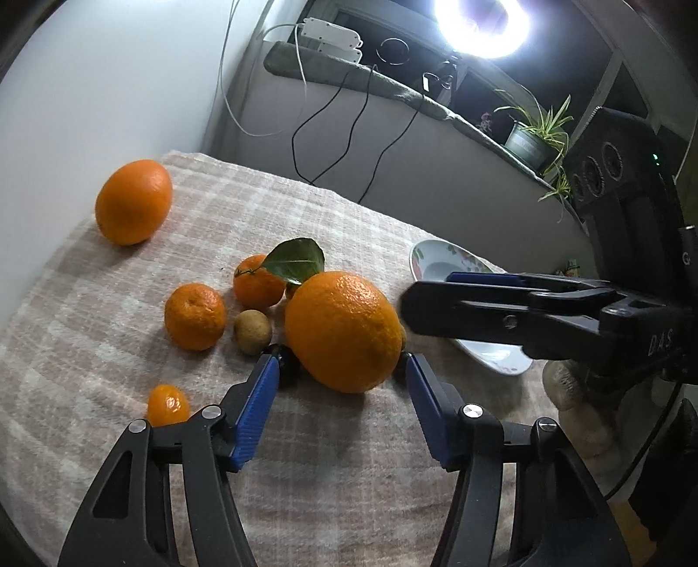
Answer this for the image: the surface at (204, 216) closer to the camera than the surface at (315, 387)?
No
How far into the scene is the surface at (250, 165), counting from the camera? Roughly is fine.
Approximately 22 in
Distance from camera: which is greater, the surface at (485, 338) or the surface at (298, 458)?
The surface at (298, 458)
